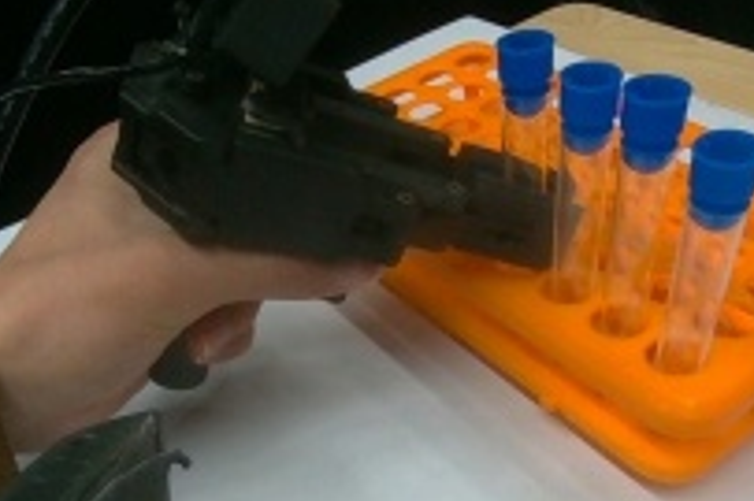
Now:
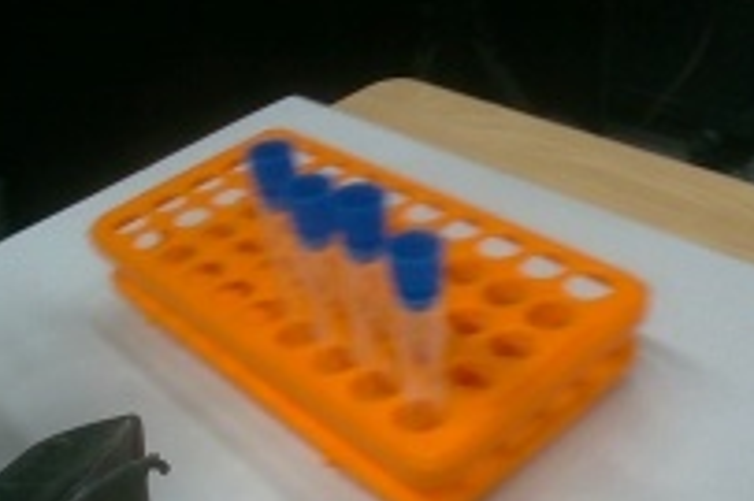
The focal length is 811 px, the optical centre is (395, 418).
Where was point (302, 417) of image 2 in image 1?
[516, 353]
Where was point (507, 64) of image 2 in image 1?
[657, 7]
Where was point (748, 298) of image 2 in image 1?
out of view
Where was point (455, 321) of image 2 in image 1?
hidden
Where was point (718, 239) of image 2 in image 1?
out of view
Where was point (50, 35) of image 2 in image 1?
out of view
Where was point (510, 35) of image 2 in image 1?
out of view
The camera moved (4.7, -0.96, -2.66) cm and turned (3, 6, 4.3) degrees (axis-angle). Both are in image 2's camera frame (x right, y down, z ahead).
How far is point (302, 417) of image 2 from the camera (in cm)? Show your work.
In image 1: (516, 353)
Lens distortion: small
Corrected for the turn = (516, 353) rotated by (-3, -6, -4.3) degrees = (426, 390)
Shift in x = 426 − 302 = 124 px
Pixels from centre = 426 − 395 = 31 px
Depth = (focal length × move right − pixels from centre × move ahead) / shift = (811 × 4.7 − 31 × (-2.66)) / 124 = (3811.7 − (-82.46)) / 124 = 3894.16 / 124 = 31.4 cm
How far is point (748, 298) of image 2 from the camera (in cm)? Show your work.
In image 1: out of view, so can't triangulate
Depth ≈ 36.2 cm
